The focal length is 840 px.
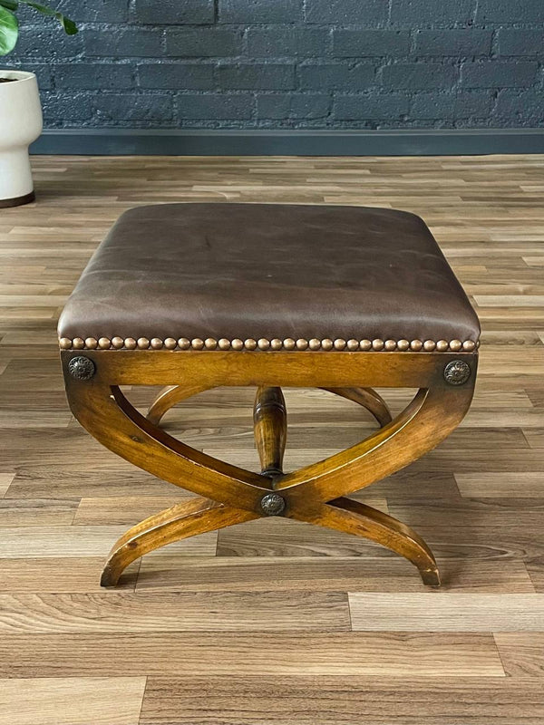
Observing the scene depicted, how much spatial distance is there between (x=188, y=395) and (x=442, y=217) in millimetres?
1406

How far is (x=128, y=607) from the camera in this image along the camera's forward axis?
1047mm

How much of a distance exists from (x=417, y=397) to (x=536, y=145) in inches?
100

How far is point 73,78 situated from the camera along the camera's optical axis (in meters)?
3.08

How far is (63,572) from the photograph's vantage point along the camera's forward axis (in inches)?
43.6

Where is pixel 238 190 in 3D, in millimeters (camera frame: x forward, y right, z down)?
(2742, -111, -560)

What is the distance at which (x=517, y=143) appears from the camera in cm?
321

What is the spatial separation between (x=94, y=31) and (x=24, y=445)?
2.09 metres

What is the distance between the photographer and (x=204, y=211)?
1.17 m

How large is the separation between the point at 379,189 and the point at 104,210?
896 mm

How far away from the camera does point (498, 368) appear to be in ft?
5.45

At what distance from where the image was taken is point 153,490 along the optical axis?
50.3 inches

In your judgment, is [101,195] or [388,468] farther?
[101,195]

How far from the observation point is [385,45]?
3.04 metres

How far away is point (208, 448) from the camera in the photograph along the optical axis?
4.56 feet

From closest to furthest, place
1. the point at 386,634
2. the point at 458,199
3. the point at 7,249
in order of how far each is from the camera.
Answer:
1. the point at 386,634
2. the point at 7,249
3. the point at 458,199

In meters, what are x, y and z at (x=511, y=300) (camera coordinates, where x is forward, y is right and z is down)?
(1.97, 0.56, -0.15)

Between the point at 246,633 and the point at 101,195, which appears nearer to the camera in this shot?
the point at 246,633

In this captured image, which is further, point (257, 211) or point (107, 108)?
point (107, 108)

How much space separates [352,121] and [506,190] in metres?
0.69

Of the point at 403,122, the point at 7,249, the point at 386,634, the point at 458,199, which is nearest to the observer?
the point at 386,634

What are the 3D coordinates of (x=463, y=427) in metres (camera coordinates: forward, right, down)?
(1.46, 0.33, 0.11)

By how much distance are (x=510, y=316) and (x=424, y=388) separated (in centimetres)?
101
